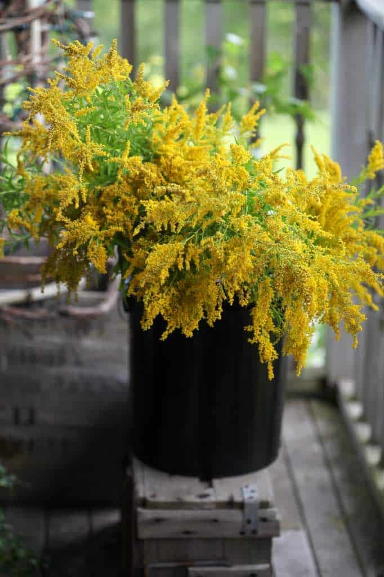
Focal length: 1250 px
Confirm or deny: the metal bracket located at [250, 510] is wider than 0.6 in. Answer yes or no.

Yes.

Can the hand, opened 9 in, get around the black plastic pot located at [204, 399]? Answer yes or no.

No.

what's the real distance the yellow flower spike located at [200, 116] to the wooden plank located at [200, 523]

75 cm.

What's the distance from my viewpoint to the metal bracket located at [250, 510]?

229 cm.

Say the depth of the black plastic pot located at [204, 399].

225 cm.

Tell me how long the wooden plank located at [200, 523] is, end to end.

26 cm.

